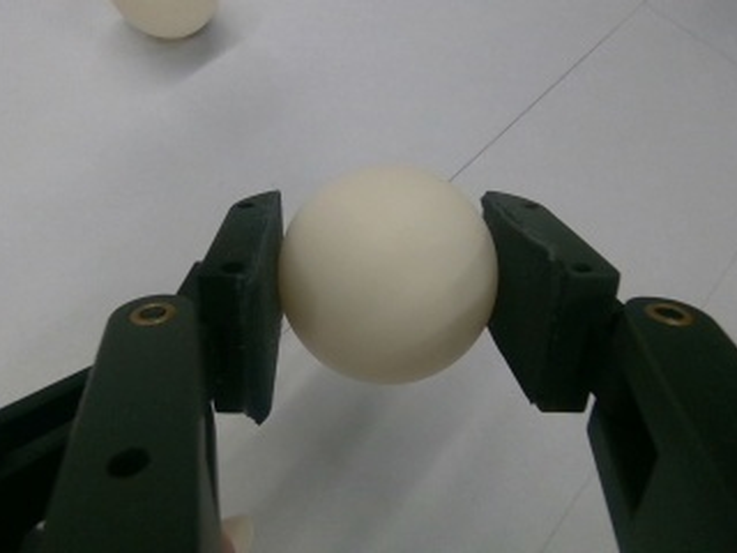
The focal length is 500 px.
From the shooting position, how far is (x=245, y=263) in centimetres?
8.1

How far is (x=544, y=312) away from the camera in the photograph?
8.5 cm

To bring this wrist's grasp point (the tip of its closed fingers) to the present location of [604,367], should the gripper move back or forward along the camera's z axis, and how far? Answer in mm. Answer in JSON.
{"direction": "back", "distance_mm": 26}

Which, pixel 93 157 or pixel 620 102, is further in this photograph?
pixel 620 102

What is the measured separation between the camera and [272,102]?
0.183 meters

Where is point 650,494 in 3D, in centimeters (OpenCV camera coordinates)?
(3.5, 2.7, 6.3)

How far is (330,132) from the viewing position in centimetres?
18.1

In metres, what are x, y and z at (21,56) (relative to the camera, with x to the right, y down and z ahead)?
(-0.127, -0.081, 0.176)

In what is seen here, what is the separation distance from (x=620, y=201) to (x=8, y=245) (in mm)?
207

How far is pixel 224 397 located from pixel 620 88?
8.14 inches

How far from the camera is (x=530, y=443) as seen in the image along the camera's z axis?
5.73 inches

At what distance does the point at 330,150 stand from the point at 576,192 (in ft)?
0.300

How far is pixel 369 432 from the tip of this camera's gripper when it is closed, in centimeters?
5.8

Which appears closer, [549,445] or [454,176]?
[549,445]

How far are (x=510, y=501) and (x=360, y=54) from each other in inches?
6.59

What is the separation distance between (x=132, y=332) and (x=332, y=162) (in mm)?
118

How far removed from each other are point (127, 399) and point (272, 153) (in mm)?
129

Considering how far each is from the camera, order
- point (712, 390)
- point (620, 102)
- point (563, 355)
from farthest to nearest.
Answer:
point (620, 102), point (563, 355), point (712, 390)

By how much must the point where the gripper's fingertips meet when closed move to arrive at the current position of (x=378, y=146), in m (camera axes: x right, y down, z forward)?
(0.003, -0.043, 0.074)

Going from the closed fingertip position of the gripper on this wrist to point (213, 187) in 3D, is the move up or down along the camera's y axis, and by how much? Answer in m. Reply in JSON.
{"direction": "up", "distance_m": 0.025}

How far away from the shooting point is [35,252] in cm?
14.7

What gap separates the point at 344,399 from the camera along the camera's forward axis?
0.143 meters

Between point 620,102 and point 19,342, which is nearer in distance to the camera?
point 19,342

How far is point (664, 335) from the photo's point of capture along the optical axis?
72 millimetres

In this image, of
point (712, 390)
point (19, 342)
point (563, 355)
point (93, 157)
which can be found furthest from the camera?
point (93, 157)

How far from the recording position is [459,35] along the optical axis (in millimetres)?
211

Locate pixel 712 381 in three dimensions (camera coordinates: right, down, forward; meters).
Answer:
(0.043, 0.013, 0.064)
